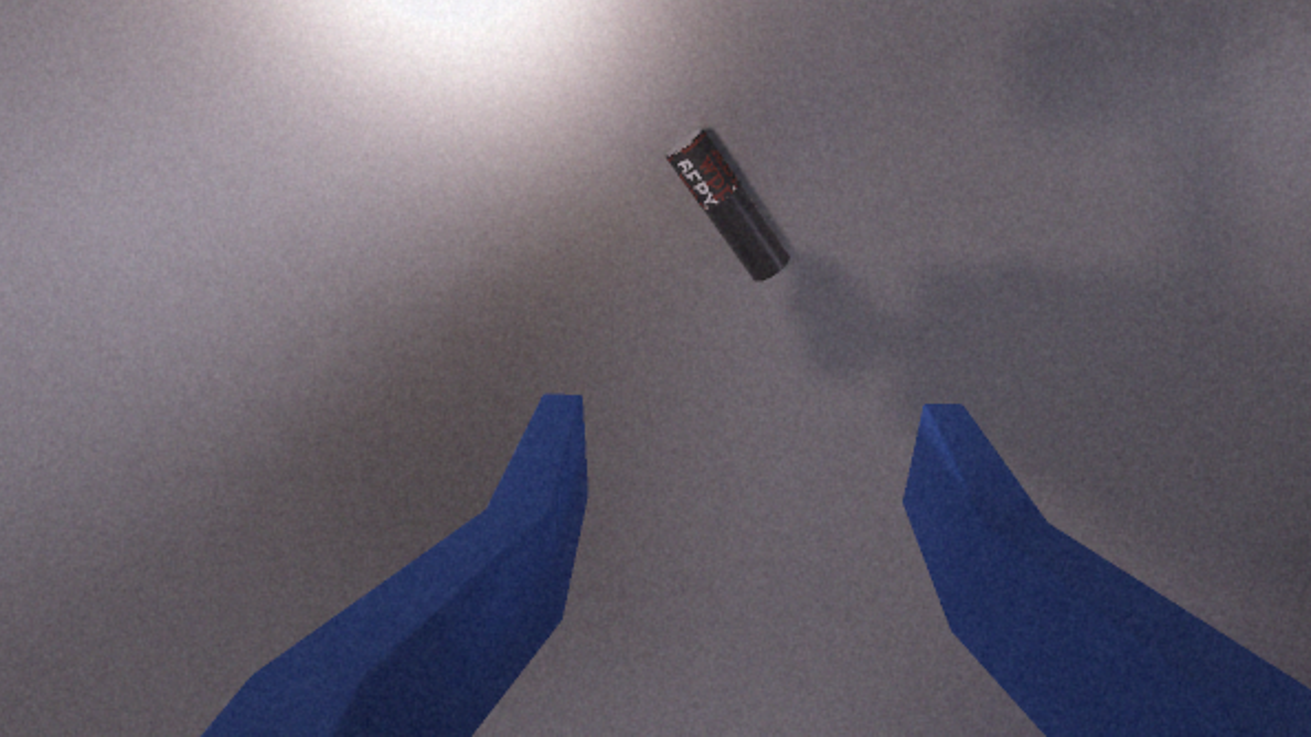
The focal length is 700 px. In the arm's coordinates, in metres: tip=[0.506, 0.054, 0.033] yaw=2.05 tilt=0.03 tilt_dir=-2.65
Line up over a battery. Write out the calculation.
Battery: pixel (727, 206)
Going straight down, the gripper lands at: (724, 226)
Error right in the picture ~ 0.001 m
Error up in the picture ~ 0.008 m
Picture right, in the arm's axes = (cos(yaw), sin(yaw)) = (cos(2.05), sin(2.05)) = (-0.461, 0.887)
Picture up, in the arm's axes = (-sin(yaw), cos(yaw)) = (-0.887, -0.461)
Move = error right * picture right + error up * picture up = 0.001 * (-0.461, 0.887) + 0.008 * (-0.887, -0.461) = (-0.008, -0.003) m
New position = tip + move = (0.506, 0.054) + (-0.008, -0.003) = (0.498, 0.051) m
Distance to move = sqrt((-0.008)**2 + (-0.003)**2) = 0.009 m
Lined up before the move (within 0.02 m)? 0.009 < 0.02, so yes
